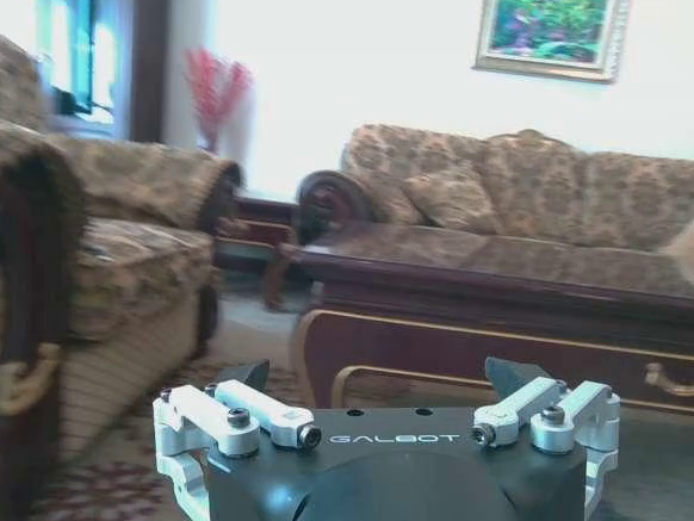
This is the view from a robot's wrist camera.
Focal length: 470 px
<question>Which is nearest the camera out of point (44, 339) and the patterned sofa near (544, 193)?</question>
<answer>Point (44, 339)</answer>
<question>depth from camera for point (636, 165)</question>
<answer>2.43 metres</answer>
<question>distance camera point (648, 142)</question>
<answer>2.68 metres</answer>
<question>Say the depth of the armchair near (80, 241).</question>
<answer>0.80 metres</answer>
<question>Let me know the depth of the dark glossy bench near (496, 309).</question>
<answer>0.79 metres</answer>
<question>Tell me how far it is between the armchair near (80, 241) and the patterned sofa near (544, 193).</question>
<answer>2.26 metres</answer>
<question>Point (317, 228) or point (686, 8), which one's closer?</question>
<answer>Point (317, 228)</answer>
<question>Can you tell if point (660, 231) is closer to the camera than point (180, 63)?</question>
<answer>Yes</answer>
